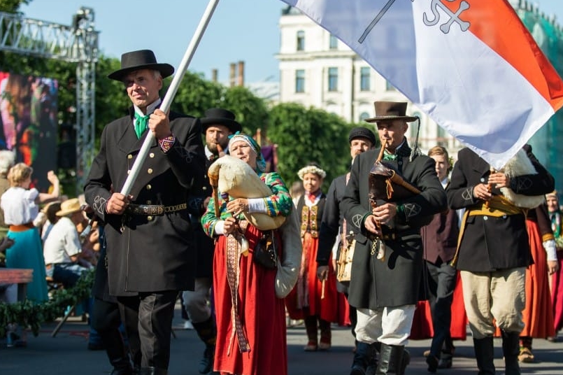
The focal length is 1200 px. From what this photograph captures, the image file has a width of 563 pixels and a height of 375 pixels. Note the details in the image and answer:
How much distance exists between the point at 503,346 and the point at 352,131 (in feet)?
7.57

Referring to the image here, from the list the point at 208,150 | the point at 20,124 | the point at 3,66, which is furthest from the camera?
the point at 3,66

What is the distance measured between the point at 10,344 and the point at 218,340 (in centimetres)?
488

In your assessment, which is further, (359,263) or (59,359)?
(59,359)

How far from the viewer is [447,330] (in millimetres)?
10873

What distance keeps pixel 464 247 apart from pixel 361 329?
1.32 meters

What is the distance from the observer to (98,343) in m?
11.9

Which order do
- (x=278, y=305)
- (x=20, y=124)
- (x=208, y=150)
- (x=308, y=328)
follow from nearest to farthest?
(x=278, y=305) < (x=208, y=150) < (x=308, y=328) < (x=20, y=124)

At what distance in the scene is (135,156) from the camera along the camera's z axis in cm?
684

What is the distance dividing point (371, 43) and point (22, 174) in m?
6.86

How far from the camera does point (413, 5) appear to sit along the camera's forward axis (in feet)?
24.5

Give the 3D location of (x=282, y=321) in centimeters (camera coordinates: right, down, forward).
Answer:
(0, 93, 831)

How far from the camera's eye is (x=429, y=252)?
1131 cm

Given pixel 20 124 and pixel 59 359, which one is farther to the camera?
pixel 20 124

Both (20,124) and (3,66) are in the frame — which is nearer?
(20,124)

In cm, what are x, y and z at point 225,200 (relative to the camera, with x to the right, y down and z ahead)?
(-39, 9, 829)

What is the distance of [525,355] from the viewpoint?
11.6 m

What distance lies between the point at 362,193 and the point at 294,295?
4484 millimetres

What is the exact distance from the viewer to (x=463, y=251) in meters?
9.16

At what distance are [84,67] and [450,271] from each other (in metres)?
25.8

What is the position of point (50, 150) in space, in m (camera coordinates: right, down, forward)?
(-7.05, -1.12, 36.79)

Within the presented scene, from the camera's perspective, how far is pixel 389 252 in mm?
8072

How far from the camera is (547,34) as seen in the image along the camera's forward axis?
64.7m
